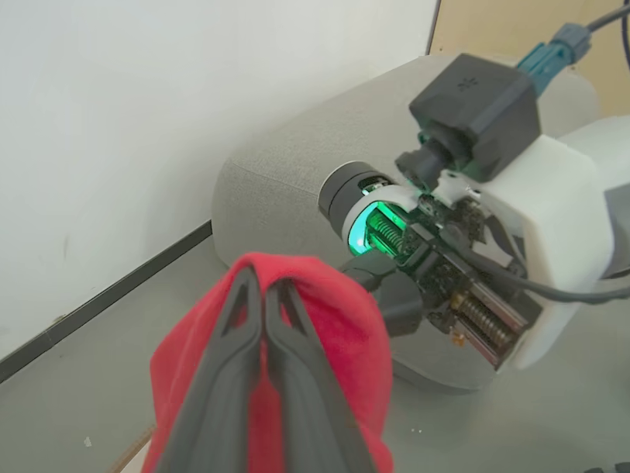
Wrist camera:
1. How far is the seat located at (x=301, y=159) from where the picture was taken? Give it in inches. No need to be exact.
Roughly 25 in.
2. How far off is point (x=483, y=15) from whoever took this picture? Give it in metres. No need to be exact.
About 1.65 m.
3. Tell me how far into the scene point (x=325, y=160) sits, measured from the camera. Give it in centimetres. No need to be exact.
Its depth is about 61 cm.
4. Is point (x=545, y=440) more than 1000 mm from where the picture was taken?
no
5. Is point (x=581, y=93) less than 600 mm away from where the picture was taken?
no
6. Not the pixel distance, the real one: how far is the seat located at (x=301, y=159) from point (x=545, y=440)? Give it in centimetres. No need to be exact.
61 cm or so.
